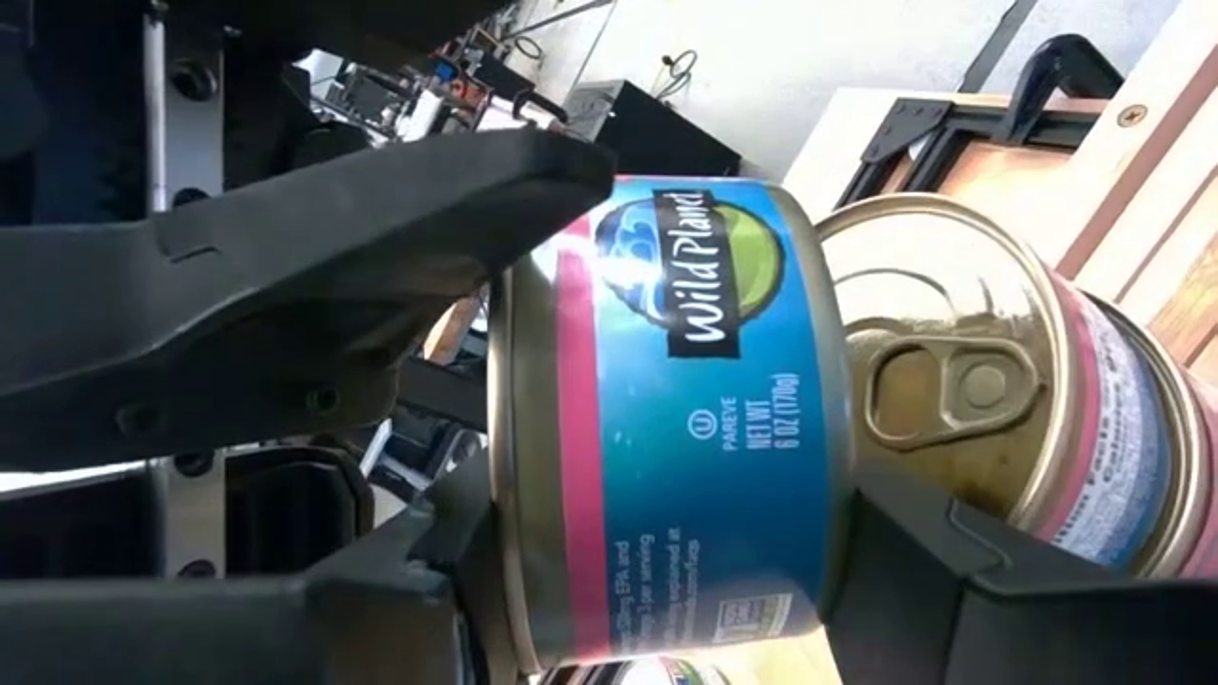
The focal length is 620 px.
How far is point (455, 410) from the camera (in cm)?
49.4
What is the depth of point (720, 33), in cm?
253.8
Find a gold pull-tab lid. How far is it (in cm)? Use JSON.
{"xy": [992, 383], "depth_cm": 9.6}
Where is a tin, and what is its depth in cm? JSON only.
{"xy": [670, 389], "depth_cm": 7.5}
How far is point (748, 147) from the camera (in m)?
2.103
